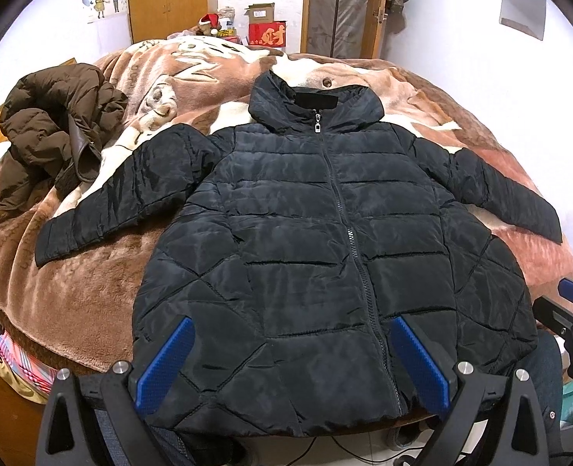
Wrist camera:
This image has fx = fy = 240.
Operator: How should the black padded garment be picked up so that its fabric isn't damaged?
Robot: Grip a thick fold of the fabric gently and lift slowly, without pulling on the zip or snagging the shell.
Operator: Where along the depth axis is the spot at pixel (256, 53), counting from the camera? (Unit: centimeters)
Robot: Roughly 76.3cm
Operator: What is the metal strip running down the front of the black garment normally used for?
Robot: fastening the garment closed
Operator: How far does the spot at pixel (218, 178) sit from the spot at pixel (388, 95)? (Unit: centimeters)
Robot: Roughly 65.7cm
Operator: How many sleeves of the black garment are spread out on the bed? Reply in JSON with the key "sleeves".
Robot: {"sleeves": 2}
